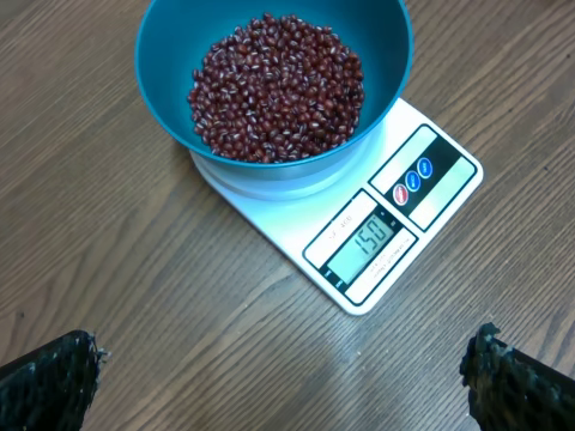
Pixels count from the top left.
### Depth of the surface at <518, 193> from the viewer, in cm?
30.1 cm

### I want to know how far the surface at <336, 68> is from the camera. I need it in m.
0.283 m

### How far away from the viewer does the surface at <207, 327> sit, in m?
0.284 m

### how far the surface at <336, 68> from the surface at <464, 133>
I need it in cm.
12.2 cm

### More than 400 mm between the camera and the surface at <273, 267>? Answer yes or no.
no

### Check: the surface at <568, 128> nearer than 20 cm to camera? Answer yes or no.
no

